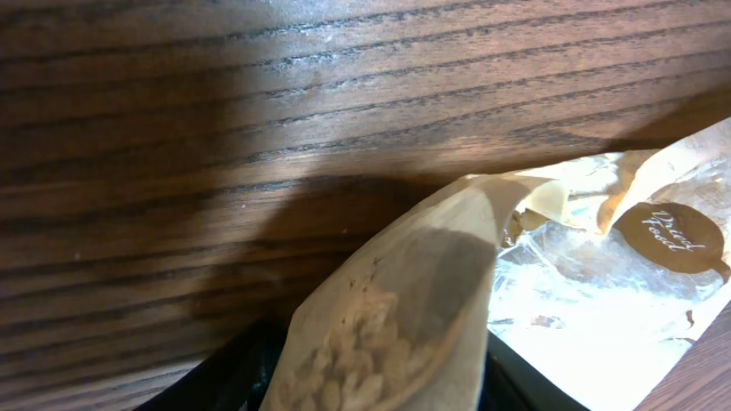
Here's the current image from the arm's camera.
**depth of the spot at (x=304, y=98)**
8 cm

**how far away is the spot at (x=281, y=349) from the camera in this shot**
10 cm

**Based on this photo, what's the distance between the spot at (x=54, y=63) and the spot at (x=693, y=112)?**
19 cm

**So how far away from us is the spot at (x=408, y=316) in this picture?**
7 cm

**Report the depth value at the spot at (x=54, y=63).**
6 cm

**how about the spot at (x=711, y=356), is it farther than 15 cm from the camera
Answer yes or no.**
Yes

